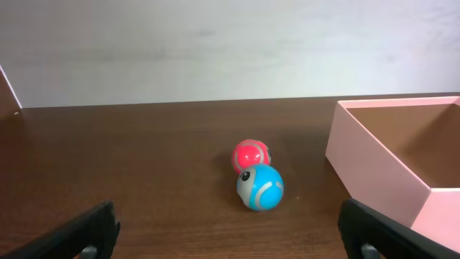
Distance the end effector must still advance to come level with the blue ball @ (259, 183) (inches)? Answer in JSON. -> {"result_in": 5.9}
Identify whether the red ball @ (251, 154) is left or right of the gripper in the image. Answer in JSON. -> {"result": "right"}
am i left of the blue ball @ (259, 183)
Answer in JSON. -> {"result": true}
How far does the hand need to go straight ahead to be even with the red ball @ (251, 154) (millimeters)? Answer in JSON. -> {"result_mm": 209}
